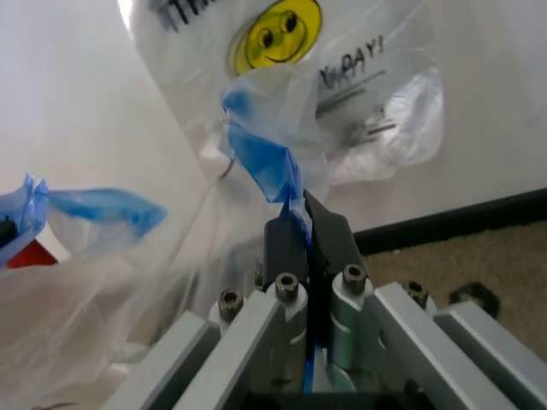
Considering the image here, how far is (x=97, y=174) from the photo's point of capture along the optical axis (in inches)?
23.13

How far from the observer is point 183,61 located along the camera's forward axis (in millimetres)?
392

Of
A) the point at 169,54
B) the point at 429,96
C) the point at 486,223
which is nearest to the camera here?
the point at 429,96

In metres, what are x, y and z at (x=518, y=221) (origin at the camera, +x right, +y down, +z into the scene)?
(0.423, 0.017, 0.471)

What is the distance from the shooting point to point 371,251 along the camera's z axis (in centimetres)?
56.5

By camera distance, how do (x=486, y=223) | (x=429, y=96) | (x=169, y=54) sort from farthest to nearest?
(x=486, y=223), (x=169, y=54), (x=429, y=96)

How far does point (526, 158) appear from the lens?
1.372 ft

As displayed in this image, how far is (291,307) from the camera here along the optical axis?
86 millimetres

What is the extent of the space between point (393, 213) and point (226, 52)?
1.177 feet

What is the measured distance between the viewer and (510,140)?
0.409 metres

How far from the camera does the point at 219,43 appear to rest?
0.374 meters

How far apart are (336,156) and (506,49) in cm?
23.3

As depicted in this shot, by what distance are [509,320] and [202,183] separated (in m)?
0.533

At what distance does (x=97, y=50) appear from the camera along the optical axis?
0.441 meters

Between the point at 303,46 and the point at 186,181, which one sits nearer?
the point at 303,46

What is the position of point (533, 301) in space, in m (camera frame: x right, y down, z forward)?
(0.389, 0.104, 0.408)

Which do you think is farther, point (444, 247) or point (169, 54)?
point (444, 247)

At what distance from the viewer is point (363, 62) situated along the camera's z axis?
33.2cm

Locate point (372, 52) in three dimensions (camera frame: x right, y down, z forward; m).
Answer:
(0.118, -0.137, 0.324)

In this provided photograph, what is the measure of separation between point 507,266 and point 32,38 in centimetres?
82.7

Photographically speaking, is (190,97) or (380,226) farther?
(380,226)

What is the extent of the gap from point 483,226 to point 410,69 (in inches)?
12.36

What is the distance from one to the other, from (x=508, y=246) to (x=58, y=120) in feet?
2.739
